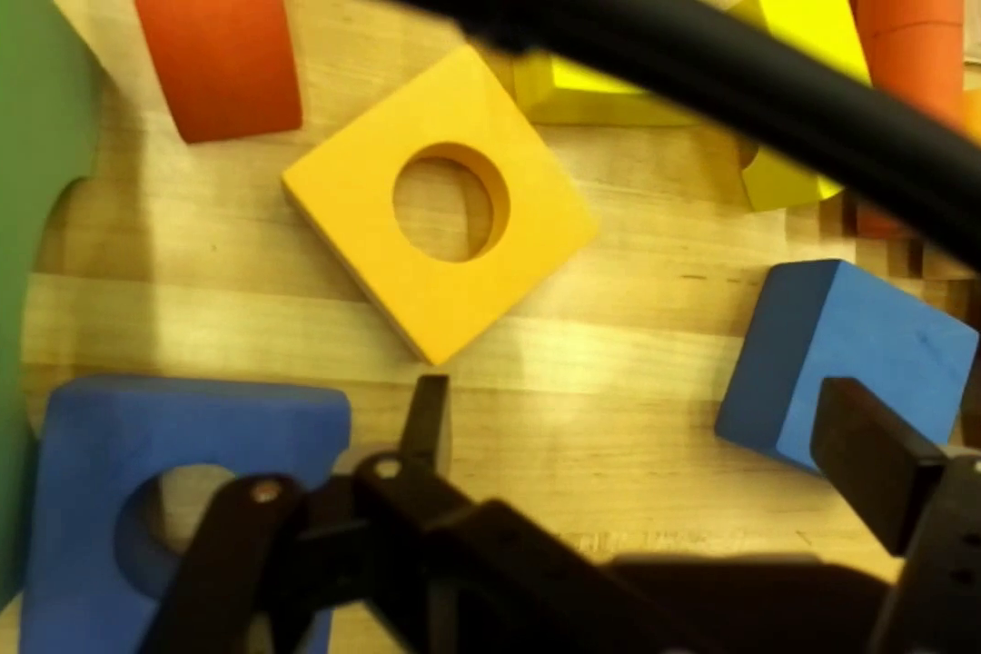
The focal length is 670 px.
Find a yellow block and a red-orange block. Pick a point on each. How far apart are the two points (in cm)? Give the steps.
Yellow block: at (452, 119), depth ≈ 21.4 cm
Red-orange block: at (218, 39), depth ≈ 18.1 cm
Difference across the image ≈ 6.1 cm
Depth difference = 21.4 - 18.1 = 3.3 cm
Total distance = sqrt(difference across the image^2 + depth difference^2) = sqrt(6.1^2 + 3.3^2) = 6.9 cm
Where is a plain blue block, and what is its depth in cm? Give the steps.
Position in the image: (840, 325)
Edges: (747, 337), (958, 411)
Size in pixels = sqrt((958 - 747)^2 + (411 - 337)^2) = 224 px
Real size ≈ 8.6 cm
Distance from the camera = focal length * real size / size in pixels = 670 * 8.6 / 224 = 25.7 cm
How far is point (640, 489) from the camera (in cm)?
26.5
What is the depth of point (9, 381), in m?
0.158
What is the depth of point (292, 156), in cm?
22.1
